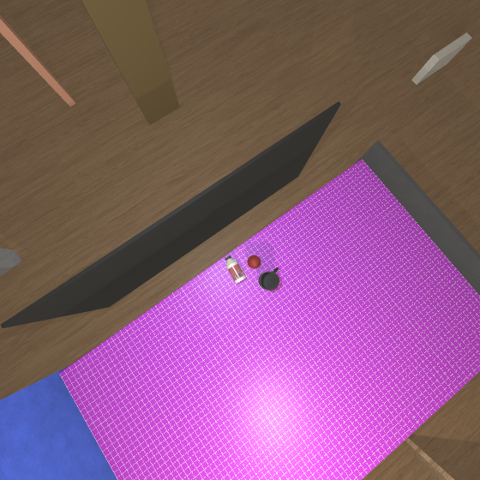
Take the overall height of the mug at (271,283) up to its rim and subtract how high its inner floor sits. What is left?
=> Approximately 101 mm.
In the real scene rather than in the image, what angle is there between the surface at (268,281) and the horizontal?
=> Approximately 1 degree.
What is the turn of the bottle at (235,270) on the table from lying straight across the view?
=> Approximately 60 degrees.
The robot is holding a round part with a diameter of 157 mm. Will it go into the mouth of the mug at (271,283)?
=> No.
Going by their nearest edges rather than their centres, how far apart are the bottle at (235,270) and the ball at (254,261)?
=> Approximately 39 mm.
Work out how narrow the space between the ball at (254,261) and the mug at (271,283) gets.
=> Approximately 38 mm.
